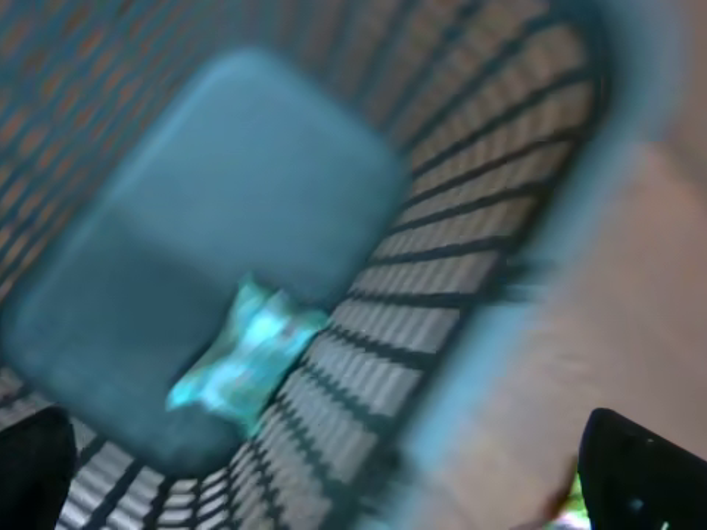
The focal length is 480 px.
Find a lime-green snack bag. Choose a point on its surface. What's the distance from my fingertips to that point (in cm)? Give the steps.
Where the fingertips would meet: pixel (314, 435), depth ≈ 9.5 cm
Lime-green snack bag: pixel (231, 382), depth ≈ 39.3 cm
Forward = object depth - fingertip depth = 39.3 - 9.5 = 29.8 cm
Right of the fingertips ≈ -7.1 cm
Down from the fingertips ≈ 6.1 cm
Total distance = √(forward² + right² + down²) = √(29.8² + (-7.1)² + 6.1²) = 31.2 cm
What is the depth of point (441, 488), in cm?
47.0
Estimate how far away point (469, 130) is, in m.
0.337
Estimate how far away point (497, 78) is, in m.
0.287
